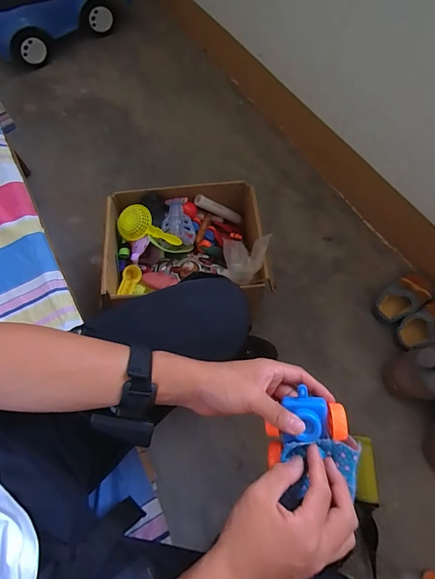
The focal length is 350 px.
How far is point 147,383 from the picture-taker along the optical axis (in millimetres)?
369

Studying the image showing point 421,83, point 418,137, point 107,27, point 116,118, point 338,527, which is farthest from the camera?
point 107,27

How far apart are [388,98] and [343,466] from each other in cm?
99.3

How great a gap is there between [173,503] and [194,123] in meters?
1.077

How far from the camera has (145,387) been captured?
37.0cm

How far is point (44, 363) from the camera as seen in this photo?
34.5 cm

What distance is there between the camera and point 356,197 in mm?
1248

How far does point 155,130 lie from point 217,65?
0.507m

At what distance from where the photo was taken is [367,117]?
1.055 metres

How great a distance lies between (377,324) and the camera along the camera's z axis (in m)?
0.931

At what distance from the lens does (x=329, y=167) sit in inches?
47.96

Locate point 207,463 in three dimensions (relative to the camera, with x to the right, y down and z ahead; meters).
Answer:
(-0.026, 0.383, 0.840)

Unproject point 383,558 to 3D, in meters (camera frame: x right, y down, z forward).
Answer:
(0.315, 0.512, 0.773)

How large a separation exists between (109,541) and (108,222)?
59.6cm

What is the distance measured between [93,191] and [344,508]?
101.0 cm

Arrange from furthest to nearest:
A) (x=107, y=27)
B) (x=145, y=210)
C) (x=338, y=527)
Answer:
(x=107, y=27) → (x=145, y=210) → (x=338, y=527)

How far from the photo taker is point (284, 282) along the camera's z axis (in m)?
0.977

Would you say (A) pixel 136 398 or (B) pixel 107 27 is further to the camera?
(B) pixel 107 27

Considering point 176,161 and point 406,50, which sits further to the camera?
point 176,161

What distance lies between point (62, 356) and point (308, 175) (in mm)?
1002

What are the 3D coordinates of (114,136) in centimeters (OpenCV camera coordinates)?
(-35.4, -53.0, 114.2)

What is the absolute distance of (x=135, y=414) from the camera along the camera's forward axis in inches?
15.59

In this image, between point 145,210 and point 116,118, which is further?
point 116,118
